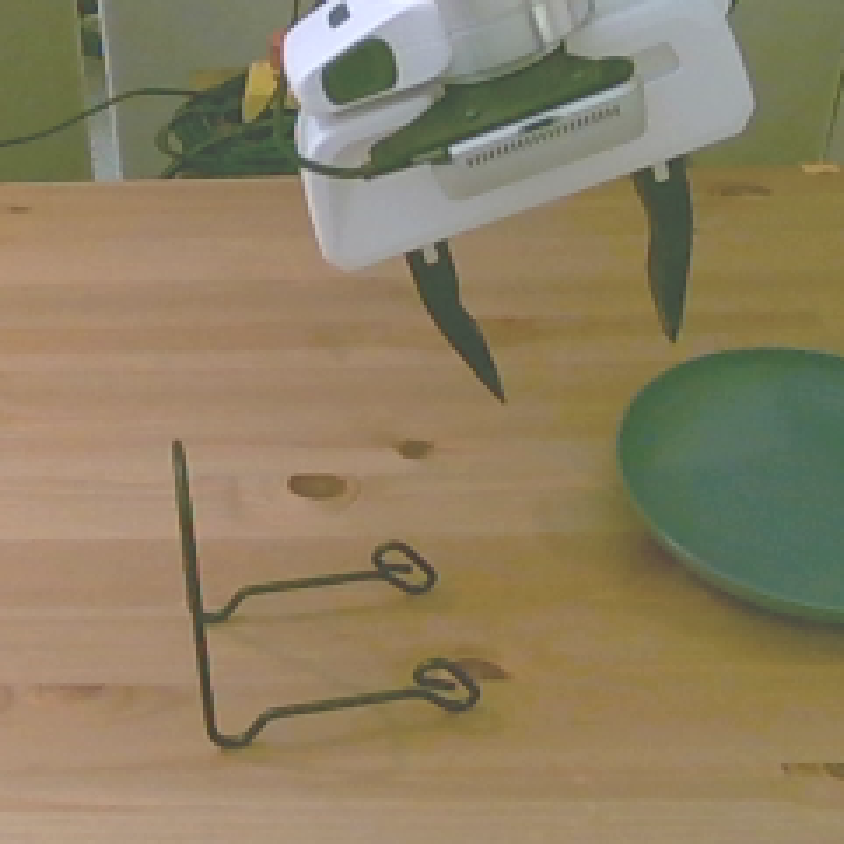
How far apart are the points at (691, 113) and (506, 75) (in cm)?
9.0
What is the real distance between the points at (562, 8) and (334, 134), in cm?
10.6
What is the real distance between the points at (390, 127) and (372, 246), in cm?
5.7
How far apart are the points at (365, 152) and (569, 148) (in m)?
0.089
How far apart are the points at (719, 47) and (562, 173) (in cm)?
8.3
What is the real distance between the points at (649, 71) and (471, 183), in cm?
8.9
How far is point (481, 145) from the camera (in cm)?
59.1
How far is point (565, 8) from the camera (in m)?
0.551
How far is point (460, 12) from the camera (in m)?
0.539
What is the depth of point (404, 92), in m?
0.569
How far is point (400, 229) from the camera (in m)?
0.607
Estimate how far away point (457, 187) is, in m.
0.600
